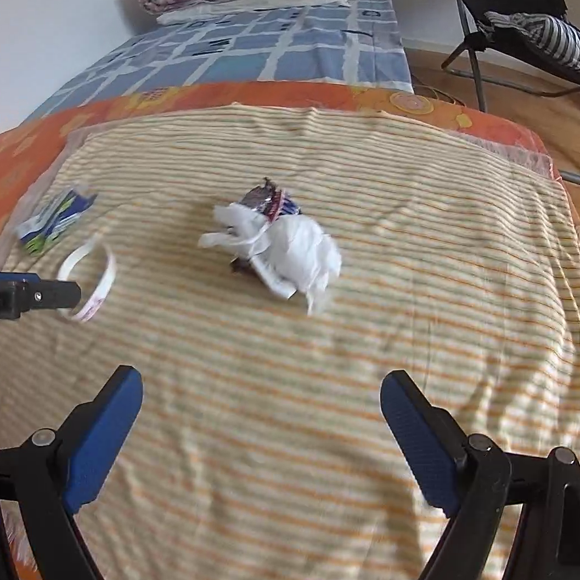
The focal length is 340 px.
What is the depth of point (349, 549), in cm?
13.4
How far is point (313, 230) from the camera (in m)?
0.207
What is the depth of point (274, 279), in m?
0.206
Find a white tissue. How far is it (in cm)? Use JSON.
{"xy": [290, 252], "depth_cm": 20.1}
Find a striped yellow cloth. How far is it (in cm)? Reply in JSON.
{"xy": [260, 483], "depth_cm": 16.5}
